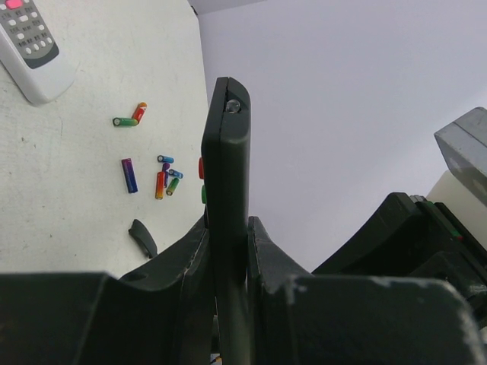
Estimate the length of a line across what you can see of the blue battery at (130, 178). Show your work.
Real span: about 4.2 cm
Edge pixels: (126, 159), (133, 192)
Span in the image = sqrt((133 - 126)^2 + (192 - 159)^2) = 34 px
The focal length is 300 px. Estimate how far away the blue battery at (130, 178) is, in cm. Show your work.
Depth = focal length * real span / span in the image = 300 * 4.2 / 34 = 37.1 cm
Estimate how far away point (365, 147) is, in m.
0.79
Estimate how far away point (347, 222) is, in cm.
79.6
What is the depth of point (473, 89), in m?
0.75
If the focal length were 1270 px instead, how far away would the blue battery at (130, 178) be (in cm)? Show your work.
Depth = focal length * real span / span in the image = 1270 * 4.2 / 34 = 156.9 cm
